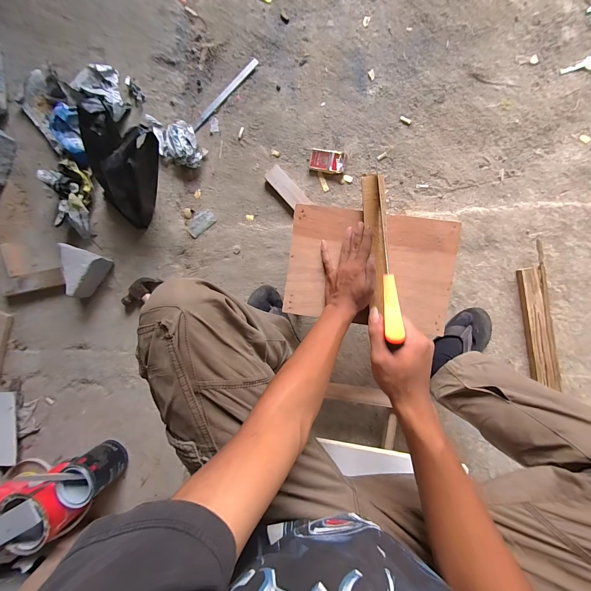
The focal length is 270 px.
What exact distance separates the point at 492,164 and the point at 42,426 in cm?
149.5

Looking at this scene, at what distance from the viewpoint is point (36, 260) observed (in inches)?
32.69

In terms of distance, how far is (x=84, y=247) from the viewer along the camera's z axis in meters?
0.794

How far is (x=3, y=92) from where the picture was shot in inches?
31.93

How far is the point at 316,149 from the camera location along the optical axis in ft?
2.435

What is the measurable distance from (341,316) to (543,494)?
1.130ft

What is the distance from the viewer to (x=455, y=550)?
283 mm

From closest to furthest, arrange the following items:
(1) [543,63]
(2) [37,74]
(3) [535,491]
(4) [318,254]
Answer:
1. (3) [535,491]
2. (4) [318,254]
3. (1) [543,63]
4. (2) [37,74]

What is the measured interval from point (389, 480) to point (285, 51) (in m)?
1.048

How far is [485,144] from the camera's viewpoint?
0.713 metres

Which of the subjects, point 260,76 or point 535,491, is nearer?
point 535,491

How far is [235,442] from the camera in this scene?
271 mm

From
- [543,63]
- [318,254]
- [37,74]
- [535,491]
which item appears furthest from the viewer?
[37,74]

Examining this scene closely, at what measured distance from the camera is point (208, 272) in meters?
0.813

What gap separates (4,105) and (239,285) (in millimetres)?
898

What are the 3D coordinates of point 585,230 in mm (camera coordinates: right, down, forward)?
(719, -163, 676)

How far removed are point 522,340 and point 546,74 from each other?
0.674 metres

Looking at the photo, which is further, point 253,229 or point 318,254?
point 253,229

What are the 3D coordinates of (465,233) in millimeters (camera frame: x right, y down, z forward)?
(447, -162, 715)

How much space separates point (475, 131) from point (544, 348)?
58.0cm

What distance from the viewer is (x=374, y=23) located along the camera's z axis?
72.8cm

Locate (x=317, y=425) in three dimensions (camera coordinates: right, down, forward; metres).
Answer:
(0.064, 0.369, 0.772)

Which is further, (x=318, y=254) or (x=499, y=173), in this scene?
(x=499, y=173)
